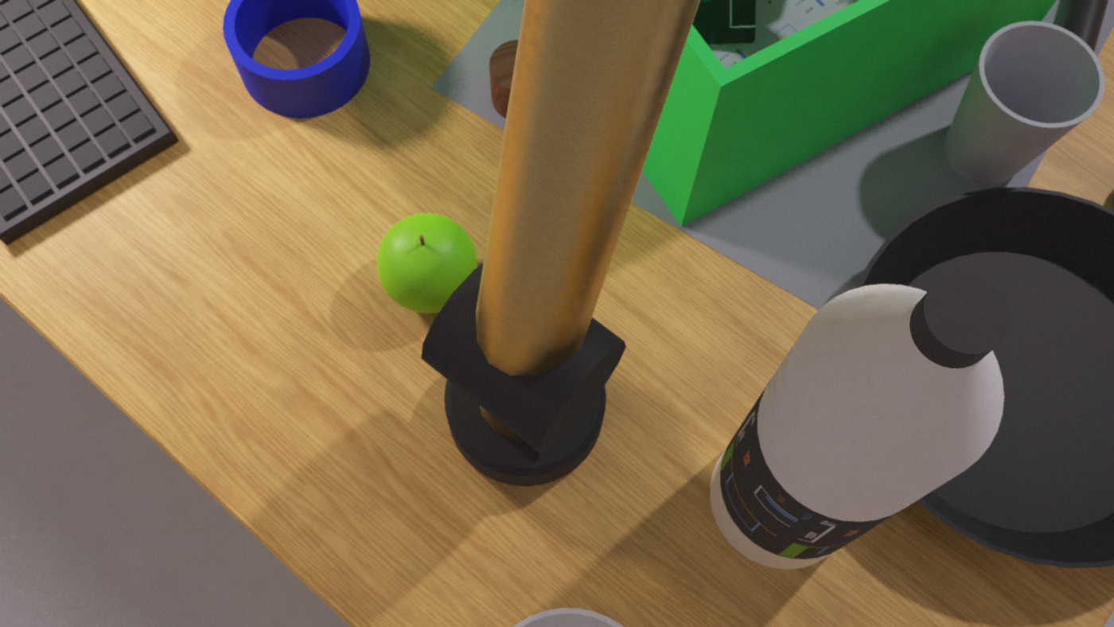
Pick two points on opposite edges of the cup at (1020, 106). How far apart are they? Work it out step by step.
Real size ≈ 7.3 cm
Endpoints: (979, 55), (1051, 145)
Size in the image = √((1051 − 979)² + (145 − 55)²) = 115 px
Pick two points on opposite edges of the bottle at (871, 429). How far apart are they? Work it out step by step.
Real size ≈ 8.7 cm
Endpoints: (806, 326), (916, 501)
Size in the image = √((916 − 806)² + (501 − 326)²) = 207 px
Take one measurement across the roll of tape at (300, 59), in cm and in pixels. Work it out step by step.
Real size ≈ 9.1 cm
Endpoints: (232, 59), (369, 59)
Size in the image = 369 − 232 = 137 px
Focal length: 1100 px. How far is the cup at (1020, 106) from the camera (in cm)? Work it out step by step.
Depth = focal length × real size ÷ size in the image = 1100 × 7.3 ÷ 115 = 69.8 cm
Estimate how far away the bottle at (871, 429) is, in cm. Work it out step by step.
Depth = focal length × real size ÷ size in the image = 1100 × 8.7 ÷ 207 = 46.2 cm
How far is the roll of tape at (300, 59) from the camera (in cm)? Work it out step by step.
Depth = focal length × real size ÷ size in the image = 1100 × 9.1 ÷ 137 = 73.1 cm
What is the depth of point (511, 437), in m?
0.65
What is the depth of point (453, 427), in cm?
65.4
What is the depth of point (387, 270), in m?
0.67
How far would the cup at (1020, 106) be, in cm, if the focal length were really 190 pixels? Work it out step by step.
Depth = focal length × real size ÷ size in the image = 190 × 7.3 ÷ 115 = 12.1 cm
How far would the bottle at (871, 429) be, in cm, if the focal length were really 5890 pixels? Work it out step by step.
Depth = focal length × real size ÷ size in the image = 5890 × 8.7 ÷ 207 = 247.6 cm
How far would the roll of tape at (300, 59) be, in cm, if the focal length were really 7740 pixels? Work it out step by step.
Depth = focal length × real size ÷ size in the image = 7740 × 9.1 ÷ 137 = 514.1 cm
